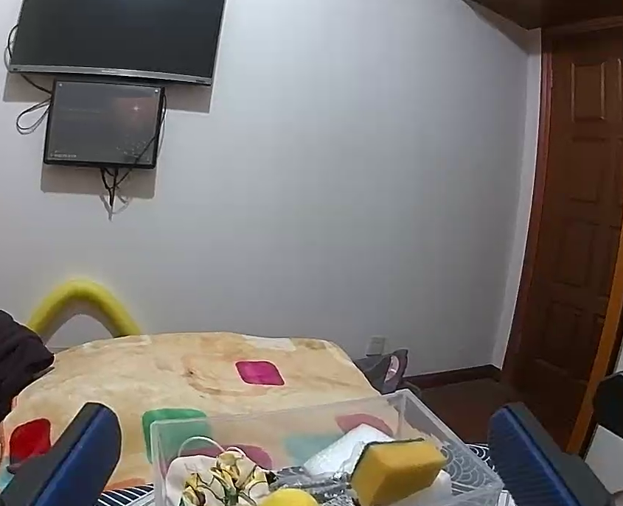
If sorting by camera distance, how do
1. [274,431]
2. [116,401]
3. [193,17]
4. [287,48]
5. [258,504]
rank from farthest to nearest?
1. [287,48]
2. [193,17]
3. [116,401]
4. [274,431]
5. [258,504]

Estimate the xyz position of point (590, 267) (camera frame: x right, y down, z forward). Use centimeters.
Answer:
(134.4, 5.3, 189.3)

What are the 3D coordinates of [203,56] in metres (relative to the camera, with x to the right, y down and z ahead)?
(-0.374, -0.696, 1.460)

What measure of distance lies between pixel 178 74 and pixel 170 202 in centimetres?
45.9

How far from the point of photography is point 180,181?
1.569 m

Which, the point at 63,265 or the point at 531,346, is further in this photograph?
the point at 531,346

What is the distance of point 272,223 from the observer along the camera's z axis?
1.748 meters

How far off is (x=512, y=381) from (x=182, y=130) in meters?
2.112

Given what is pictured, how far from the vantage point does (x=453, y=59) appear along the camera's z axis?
199.5cm

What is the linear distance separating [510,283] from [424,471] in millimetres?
2316

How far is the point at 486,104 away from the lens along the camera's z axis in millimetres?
2124

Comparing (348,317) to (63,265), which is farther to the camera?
(348,317)

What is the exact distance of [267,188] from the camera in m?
1.714

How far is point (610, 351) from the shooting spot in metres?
1.178

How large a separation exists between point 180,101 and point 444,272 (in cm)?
145.1

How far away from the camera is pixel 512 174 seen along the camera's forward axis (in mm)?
2285

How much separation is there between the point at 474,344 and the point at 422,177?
3.293 ft

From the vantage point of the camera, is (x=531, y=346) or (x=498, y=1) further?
(x=531, y=346)

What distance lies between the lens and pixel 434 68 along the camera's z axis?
195.5 cm

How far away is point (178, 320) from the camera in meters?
1.645

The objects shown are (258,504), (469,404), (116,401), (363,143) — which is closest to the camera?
(258,504)

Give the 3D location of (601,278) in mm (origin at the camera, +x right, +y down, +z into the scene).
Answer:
(1370, 99, 1829)

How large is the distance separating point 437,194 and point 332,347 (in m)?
1.230
